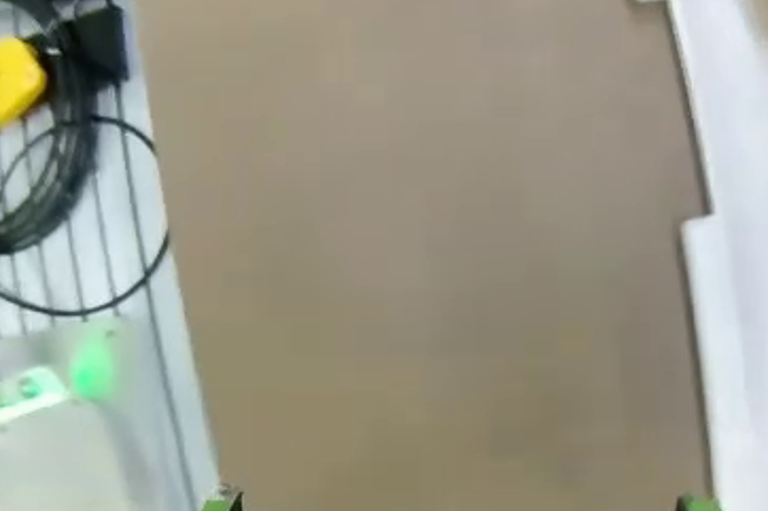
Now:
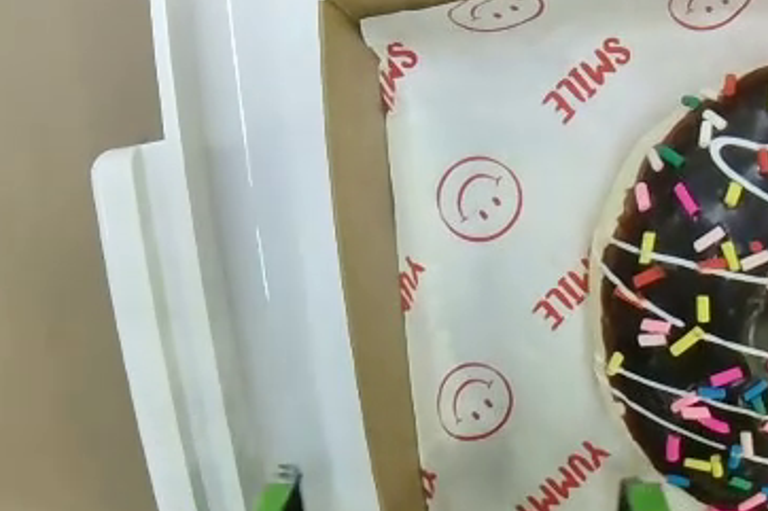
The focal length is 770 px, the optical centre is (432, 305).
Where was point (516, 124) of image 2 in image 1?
out of view
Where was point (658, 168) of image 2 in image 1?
out of view
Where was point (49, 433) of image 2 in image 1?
[610, 376]
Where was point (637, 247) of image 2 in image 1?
out of view
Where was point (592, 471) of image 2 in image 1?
out of view
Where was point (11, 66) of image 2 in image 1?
[596, 177]
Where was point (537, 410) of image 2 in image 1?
out of view
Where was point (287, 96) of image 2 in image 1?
[750, 196]
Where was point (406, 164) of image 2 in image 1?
out of view
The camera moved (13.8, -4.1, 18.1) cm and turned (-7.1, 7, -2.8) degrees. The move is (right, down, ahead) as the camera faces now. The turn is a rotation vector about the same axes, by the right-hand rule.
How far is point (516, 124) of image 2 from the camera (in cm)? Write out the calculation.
In image 1: out of view, so can't triangulate
Estimated depth ≈ 15.4 cm
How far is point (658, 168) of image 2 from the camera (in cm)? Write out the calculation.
In image 1: out of view, so can't triangulate
Estimated depth ≈ 12.9 cm
